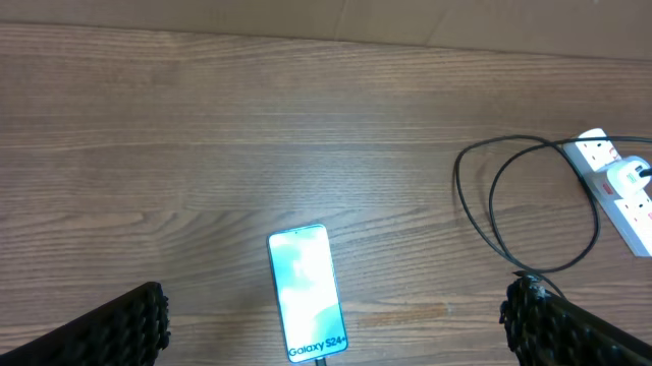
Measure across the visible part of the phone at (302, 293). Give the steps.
Actual size ≈ 7.5 cm
Endpoints: (277, 299), (336, 287)
Size in the image = √((336 − 277)² + (299 − 287)²) = 60 px
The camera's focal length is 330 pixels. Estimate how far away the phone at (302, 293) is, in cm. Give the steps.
Distance from the camera = focal length × actual size ÷ size in the image = 330 × 7.5 ÷ 60 = 41.2 cm
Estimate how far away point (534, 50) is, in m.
0.55
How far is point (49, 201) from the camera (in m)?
0.39
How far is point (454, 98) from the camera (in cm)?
51.5
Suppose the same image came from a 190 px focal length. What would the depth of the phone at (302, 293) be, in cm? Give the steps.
Distance from the camera = focal length × actual size ÷ size in the image = 190 × 7.5 ÷ 60 = 23.8 cm
